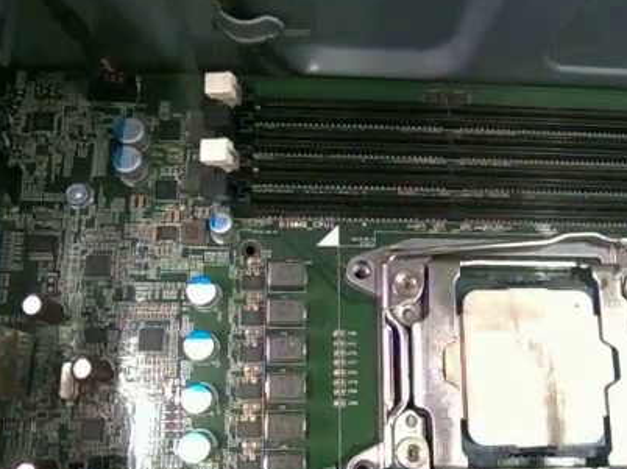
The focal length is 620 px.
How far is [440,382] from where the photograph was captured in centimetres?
16.8

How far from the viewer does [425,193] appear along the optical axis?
18.9 cm

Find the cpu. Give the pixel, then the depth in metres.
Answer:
(535, 365), 0.168 metres

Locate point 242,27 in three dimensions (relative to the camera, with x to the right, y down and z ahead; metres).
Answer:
(-0.020, -0.058, 0.178)

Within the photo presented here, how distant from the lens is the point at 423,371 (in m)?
0.169

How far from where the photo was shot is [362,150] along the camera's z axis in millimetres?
190

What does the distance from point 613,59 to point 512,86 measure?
0.032m

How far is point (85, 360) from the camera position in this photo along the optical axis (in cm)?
16.3

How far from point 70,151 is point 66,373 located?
0.066 metres

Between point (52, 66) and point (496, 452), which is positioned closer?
point (496, 452)

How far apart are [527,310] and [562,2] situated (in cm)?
8.5

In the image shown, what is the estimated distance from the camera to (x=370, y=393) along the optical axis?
173 millimetres

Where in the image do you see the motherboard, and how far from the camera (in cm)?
[142, 349], 17.5 cm

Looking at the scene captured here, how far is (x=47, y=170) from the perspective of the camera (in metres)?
0.190

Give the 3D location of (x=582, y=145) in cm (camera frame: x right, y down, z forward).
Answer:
(8.6, -2.8, 19.2)

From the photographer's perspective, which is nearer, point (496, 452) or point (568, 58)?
point (496, 452)

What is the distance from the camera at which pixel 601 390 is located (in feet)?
0.549

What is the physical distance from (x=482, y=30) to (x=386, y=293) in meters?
0.082
